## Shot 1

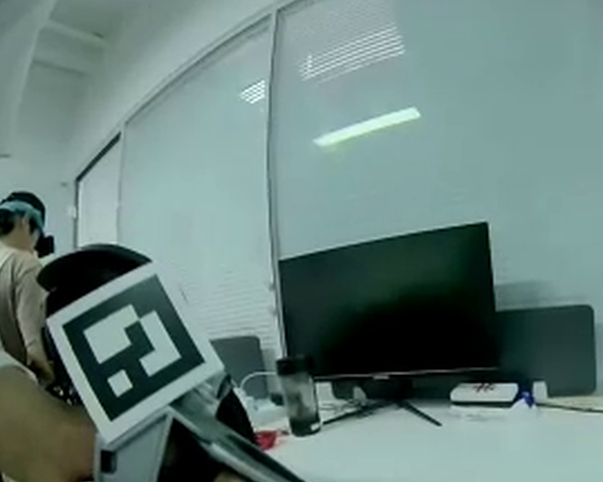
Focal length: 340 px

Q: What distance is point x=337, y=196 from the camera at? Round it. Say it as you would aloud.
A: Forty-six inches.
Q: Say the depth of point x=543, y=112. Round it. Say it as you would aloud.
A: Thirty-one inches.
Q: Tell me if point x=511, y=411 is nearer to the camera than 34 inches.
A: Yes.
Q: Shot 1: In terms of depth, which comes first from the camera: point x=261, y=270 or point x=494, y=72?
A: Point x=494, y=72.
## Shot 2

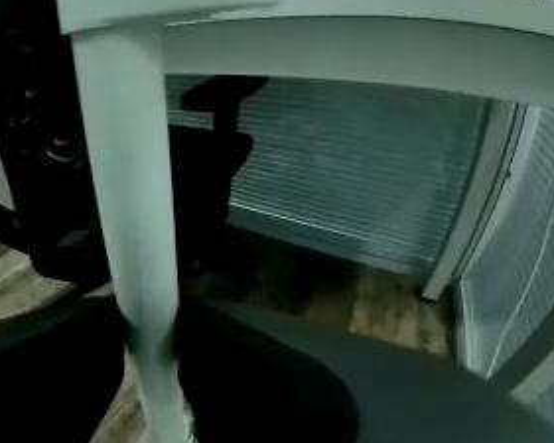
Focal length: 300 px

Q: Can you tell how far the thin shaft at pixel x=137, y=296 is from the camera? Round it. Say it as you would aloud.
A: Four inches.
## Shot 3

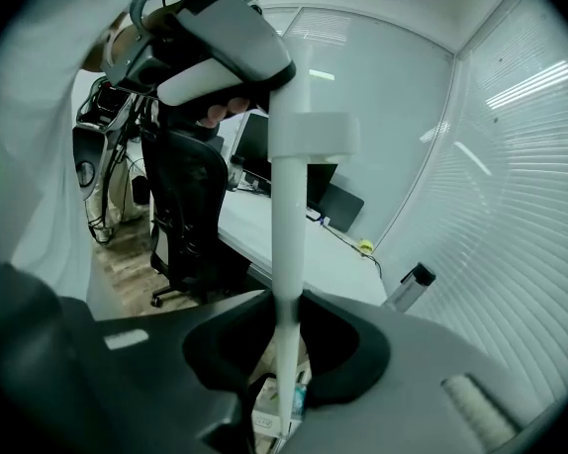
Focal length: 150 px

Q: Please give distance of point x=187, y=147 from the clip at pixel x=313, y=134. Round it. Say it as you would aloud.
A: Fourteen inches.
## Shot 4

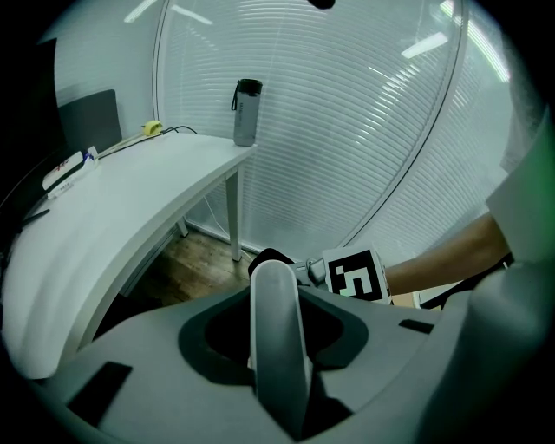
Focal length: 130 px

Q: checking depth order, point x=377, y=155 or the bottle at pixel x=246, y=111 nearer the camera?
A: The bottle at pixel x=246, y=111.
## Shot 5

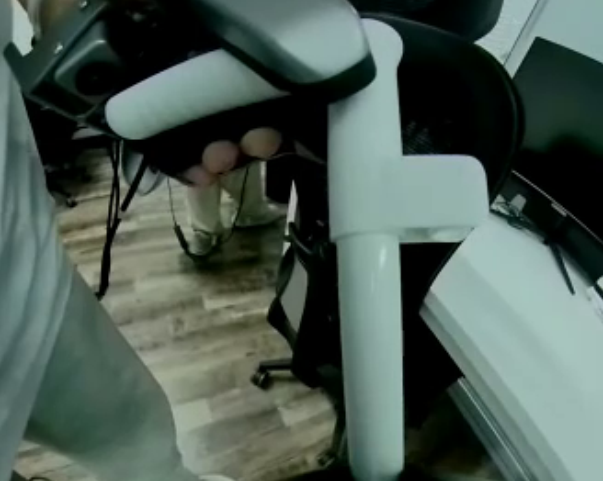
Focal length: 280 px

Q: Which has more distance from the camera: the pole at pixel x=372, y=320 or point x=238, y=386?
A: Point x=238, y=386.
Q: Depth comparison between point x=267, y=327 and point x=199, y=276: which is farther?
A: Point x=199, y=276.
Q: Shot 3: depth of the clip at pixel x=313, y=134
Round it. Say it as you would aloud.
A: Three inches.
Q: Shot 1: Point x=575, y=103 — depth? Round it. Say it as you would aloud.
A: Twenty-nine inches.
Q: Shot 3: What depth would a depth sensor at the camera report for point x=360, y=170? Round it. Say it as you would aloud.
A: Thirty-two inches.
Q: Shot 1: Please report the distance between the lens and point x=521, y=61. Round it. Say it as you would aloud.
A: Thirty-four inches.
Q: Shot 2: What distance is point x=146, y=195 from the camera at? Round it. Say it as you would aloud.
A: Three inches.
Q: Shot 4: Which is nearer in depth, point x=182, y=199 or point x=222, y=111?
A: Point x=182, y=199.
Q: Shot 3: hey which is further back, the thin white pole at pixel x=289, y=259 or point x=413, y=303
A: Point x=413, y=303.
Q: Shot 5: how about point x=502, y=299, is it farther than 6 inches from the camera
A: Yes.
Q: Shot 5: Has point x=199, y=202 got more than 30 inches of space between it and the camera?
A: Yes.
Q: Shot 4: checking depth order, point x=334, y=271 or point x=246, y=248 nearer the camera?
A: Point x=334, y=271.
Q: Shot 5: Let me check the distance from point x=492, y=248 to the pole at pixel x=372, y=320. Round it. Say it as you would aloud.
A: Twenty inches.
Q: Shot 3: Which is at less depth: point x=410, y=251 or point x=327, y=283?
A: Point x=327, y=283.
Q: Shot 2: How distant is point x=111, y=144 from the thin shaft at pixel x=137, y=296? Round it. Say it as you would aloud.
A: Two inches.
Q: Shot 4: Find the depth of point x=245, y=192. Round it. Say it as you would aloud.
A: Twenty-five inches.
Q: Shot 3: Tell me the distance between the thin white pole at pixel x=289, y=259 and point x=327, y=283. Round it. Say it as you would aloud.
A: Sixteen inches.
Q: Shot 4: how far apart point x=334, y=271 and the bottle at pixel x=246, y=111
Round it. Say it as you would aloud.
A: Eighteen inches.
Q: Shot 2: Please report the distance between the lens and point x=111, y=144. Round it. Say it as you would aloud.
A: Two inches.
